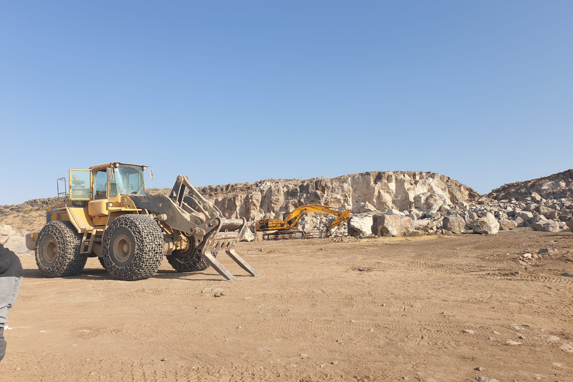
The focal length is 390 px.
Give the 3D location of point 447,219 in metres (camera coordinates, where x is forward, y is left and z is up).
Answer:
(22.92, -9.36, -1.66)

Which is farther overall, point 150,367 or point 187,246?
point 187,246

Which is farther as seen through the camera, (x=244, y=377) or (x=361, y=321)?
(x=361, y=321)

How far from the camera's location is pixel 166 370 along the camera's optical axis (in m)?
4.13

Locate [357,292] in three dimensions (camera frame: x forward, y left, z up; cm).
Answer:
(778, -140, -201)

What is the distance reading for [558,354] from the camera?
14.1 feet

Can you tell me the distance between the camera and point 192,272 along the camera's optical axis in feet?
37.6

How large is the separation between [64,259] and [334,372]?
357 inches

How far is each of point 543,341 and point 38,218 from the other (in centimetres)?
5078

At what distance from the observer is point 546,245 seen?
48.4ft

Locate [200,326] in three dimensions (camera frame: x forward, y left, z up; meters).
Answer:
(5.71, 1.24, -1.97)

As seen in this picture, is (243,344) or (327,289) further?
(327,289)

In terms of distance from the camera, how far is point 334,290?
809 cm

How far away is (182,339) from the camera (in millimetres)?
5156

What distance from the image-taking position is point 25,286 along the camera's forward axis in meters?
9.53

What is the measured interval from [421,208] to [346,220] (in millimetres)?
14372

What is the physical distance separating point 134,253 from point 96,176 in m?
3.09

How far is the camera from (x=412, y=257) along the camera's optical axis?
1375 centimetres

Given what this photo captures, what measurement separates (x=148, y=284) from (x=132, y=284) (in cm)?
40

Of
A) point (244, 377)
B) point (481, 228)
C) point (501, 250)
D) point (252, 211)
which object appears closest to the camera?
point (244, 377)

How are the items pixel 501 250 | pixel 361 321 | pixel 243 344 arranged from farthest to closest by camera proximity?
pixel 501 250 → pixel 361 321 → pixel 243 344

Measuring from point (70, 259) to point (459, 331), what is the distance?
9599 mm

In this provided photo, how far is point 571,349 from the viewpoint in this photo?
441 centimetres
